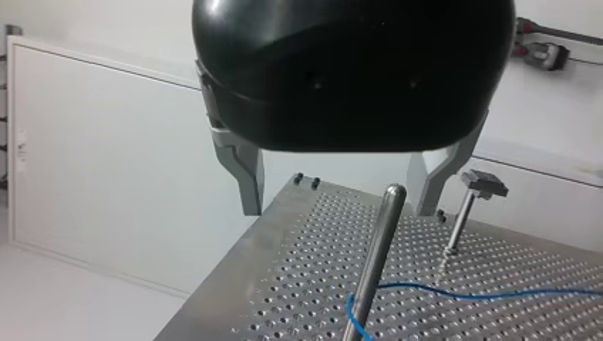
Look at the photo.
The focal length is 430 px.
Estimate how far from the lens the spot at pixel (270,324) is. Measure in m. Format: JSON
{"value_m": 0.35}
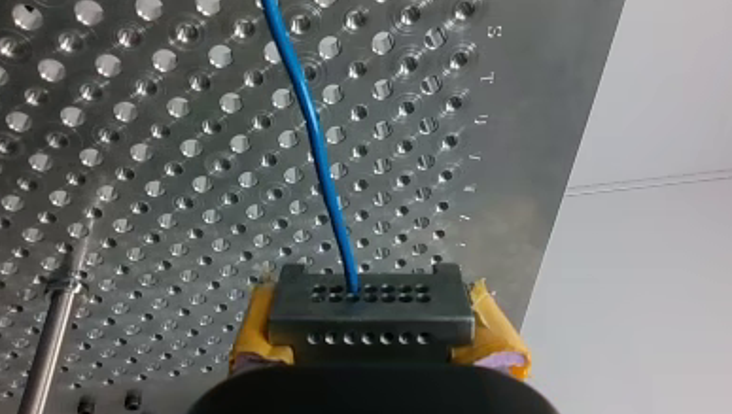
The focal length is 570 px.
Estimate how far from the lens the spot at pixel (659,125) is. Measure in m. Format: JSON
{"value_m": 1.18}
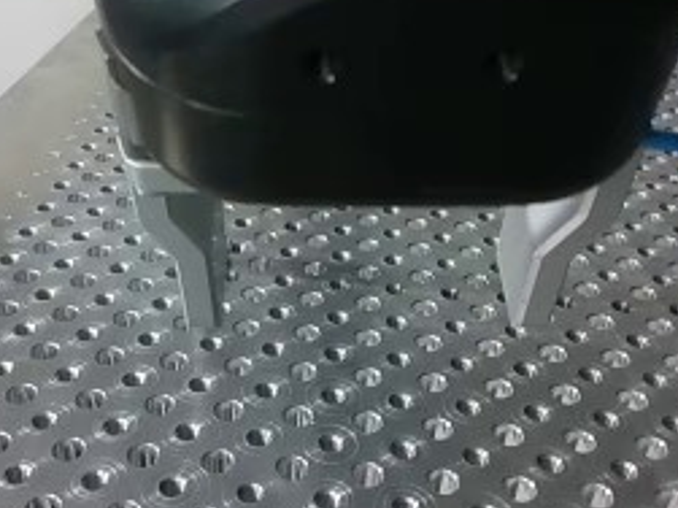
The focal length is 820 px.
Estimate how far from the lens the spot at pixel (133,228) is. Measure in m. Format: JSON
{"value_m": 0.32}
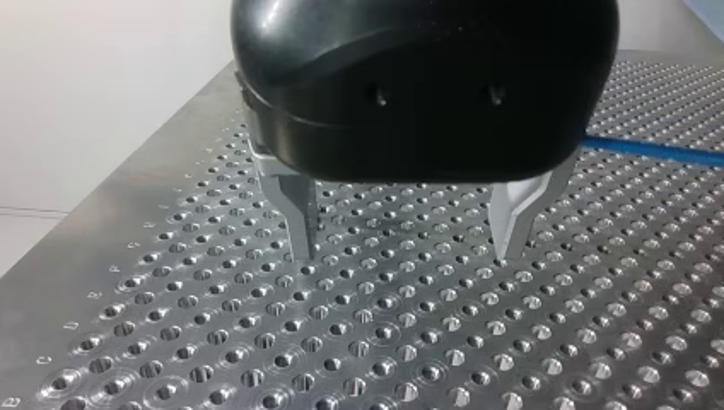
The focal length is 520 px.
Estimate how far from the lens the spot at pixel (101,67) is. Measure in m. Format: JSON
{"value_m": 1.22}
